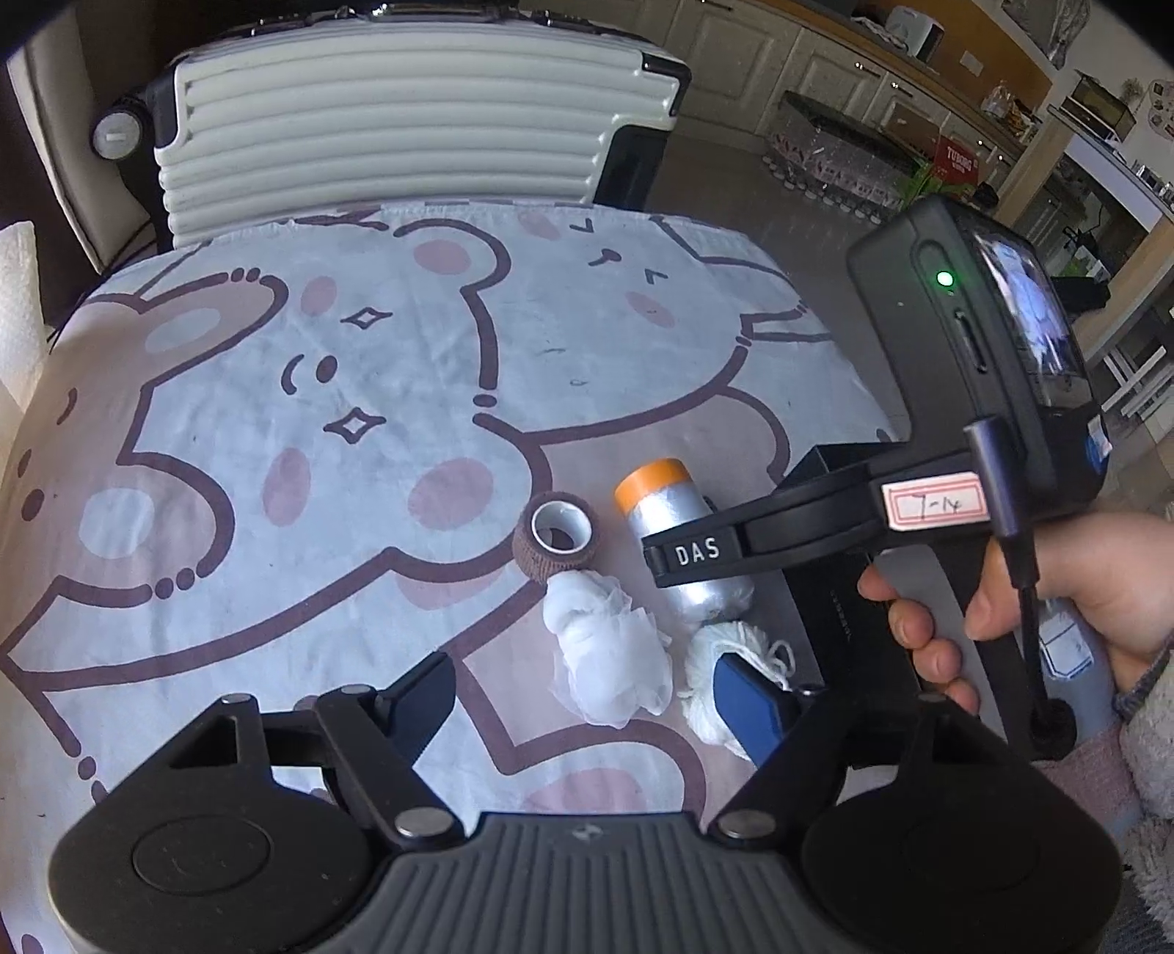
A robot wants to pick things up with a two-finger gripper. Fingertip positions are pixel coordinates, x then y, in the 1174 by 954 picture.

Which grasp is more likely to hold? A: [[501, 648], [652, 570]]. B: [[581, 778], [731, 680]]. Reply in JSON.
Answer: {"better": "A", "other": "slips"}

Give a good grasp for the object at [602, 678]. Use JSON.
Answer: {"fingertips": [[518, 623], [641, 595]]}

